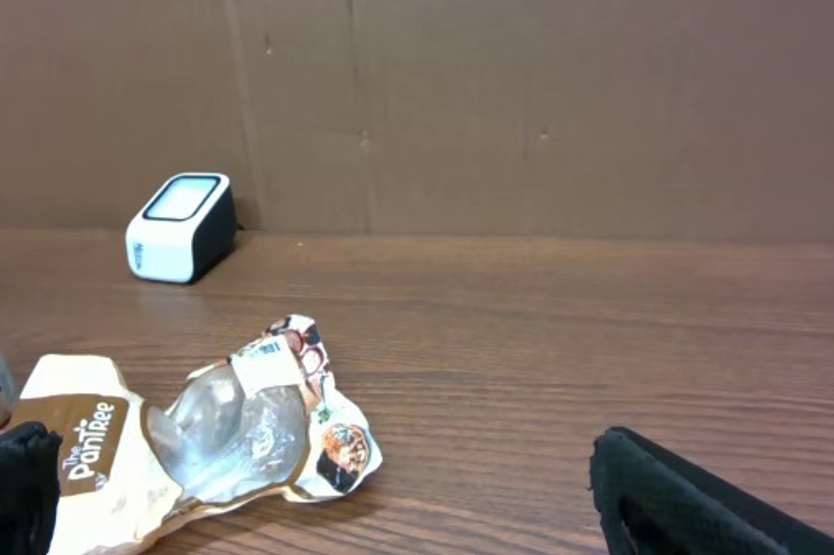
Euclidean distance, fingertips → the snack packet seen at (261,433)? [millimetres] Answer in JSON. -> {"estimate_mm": 227}
